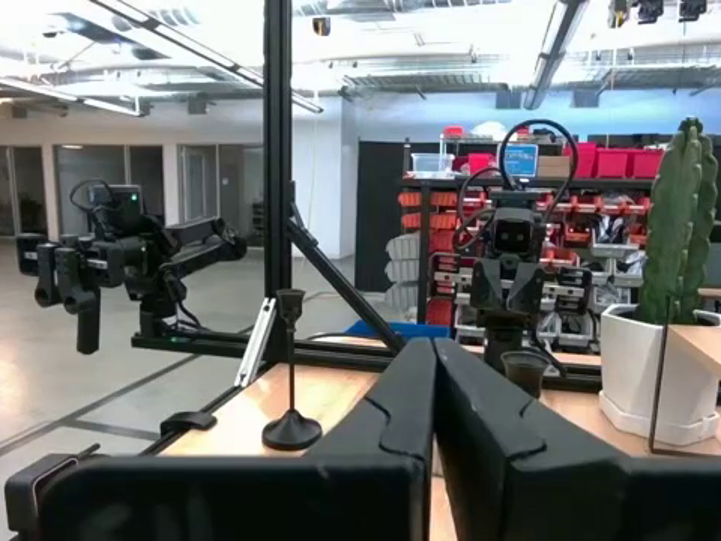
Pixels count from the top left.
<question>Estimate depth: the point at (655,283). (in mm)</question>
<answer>551</answer>
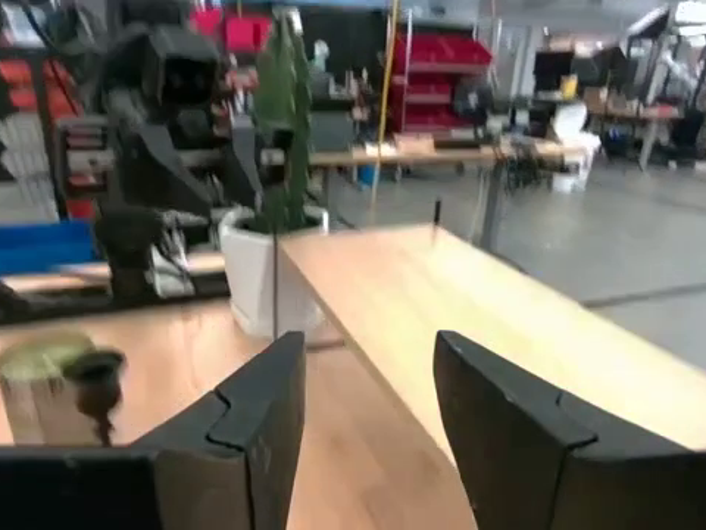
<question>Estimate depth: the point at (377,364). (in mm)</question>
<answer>301</answer>
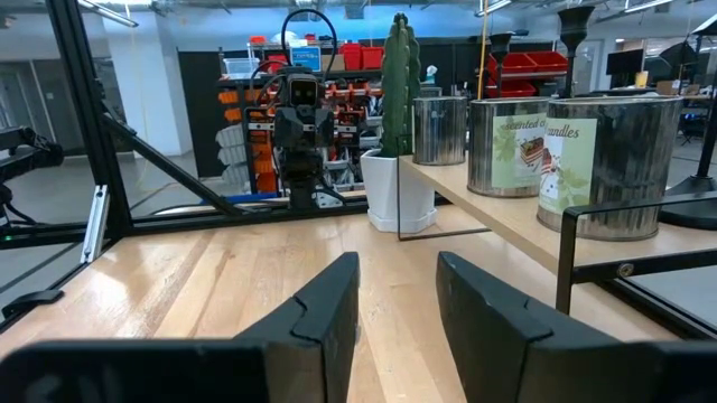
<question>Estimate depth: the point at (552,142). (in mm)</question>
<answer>253</answer>
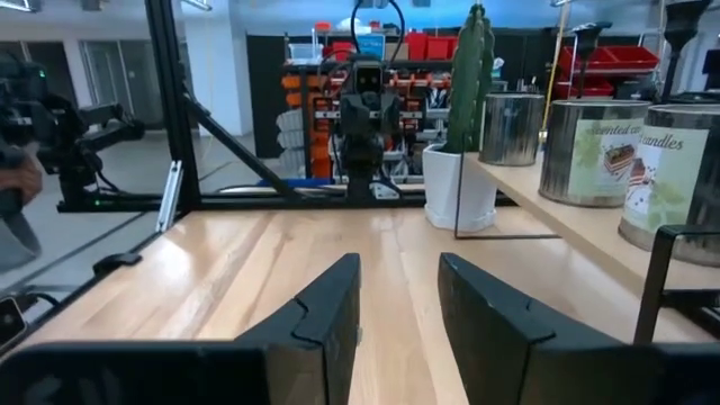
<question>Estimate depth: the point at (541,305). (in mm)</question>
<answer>70</answer>
